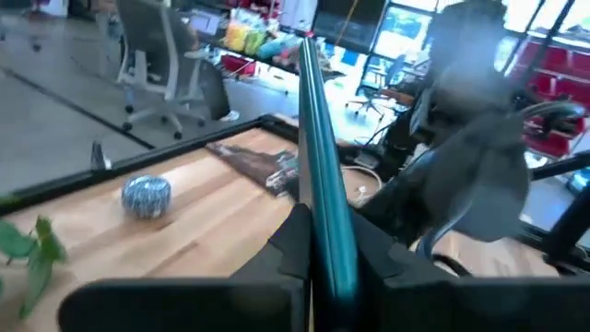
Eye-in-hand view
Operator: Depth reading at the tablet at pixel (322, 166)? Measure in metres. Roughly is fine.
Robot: 0.1 metres
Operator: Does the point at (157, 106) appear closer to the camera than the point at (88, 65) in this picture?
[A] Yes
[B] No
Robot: [A] Yes
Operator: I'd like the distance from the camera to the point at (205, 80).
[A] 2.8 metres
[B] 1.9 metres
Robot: [A] 2.8 metres
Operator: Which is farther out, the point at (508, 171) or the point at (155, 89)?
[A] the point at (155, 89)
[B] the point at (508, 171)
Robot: [A] the point at (155, 89)
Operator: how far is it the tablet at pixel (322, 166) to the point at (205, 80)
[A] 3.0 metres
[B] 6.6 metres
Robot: [A] 3.0 metres
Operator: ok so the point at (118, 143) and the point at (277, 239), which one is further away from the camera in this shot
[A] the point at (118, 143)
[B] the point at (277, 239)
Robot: [A] the point at (118, 143)
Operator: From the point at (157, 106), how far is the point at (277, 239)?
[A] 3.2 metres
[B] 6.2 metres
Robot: [A] 3.2 metres
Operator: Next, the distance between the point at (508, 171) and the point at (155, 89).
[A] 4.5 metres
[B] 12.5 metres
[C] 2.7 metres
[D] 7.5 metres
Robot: [C] 2.7 metres
